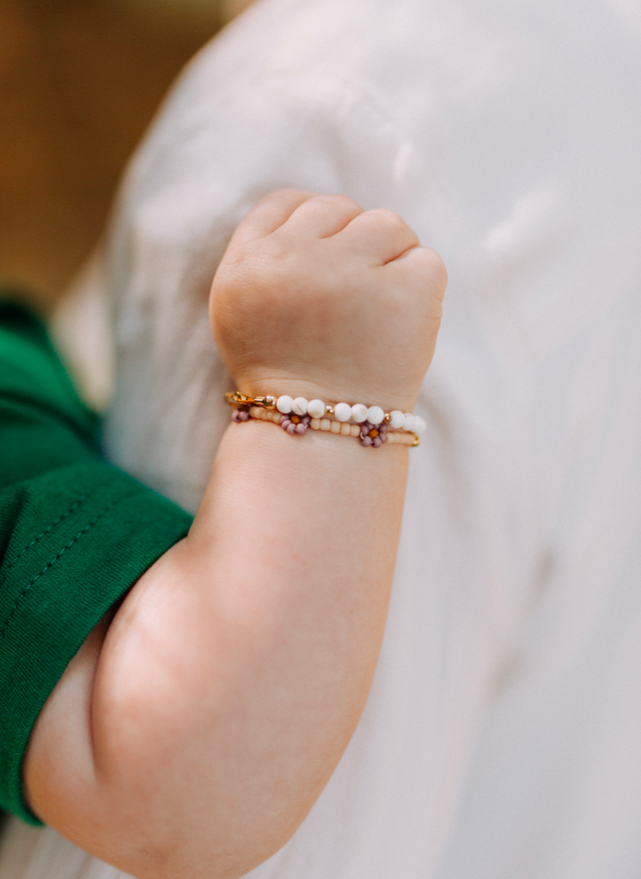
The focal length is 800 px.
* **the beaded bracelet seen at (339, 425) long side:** 4.5 centimeters.
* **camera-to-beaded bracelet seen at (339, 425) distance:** 18.1 centimeters.
